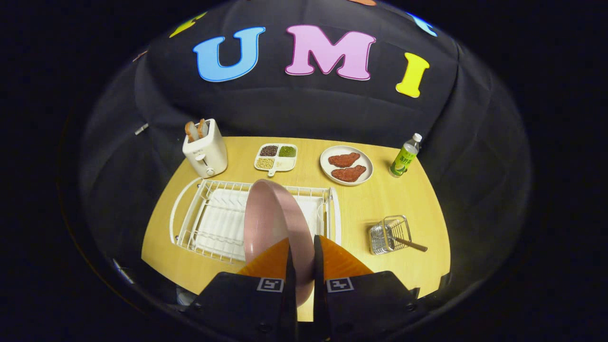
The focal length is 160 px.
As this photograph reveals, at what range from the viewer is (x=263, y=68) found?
0.43m

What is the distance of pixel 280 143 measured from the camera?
62.7 centimetres

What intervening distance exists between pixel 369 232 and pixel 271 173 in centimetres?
37.7

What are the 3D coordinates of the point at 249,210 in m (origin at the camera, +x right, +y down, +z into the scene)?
(-0.094, 0.061, 0.232)

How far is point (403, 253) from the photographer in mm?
341

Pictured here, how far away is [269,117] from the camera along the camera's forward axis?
0.63 m

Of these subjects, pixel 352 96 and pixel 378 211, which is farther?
pixel 352 96

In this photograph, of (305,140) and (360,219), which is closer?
(360,219)

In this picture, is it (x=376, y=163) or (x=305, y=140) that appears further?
(x=305, y=140)

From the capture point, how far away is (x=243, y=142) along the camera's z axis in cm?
64.5

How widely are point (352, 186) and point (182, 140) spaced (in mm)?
944

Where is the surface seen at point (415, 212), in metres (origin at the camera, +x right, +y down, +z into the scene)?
(0.376, 0.141, 0.437)

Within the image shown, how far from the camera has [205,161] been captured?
17.05 inches

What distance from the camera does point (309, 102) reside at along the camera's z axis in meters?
0.58

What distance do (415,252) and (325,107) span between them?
70.7cm

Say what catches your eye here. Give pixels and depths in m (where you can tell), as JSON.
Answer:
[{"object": "green-labelled bottle", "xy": [404, 157], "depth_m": 0.463}, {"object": "pink plate", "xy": [270, 218], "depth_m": 0.223}, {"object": "brown-handled spoon", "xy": [409, 244]}, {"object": "wooden table", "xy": [380, 199], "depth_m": 0.475}, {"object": "white wire dish rack", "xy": [209, 223]}, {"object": "small wire basket", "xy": [387, 232]}]

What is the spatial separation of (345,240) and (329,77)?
0.65 m

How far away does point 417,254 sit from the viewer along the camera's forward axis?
13.01 inches
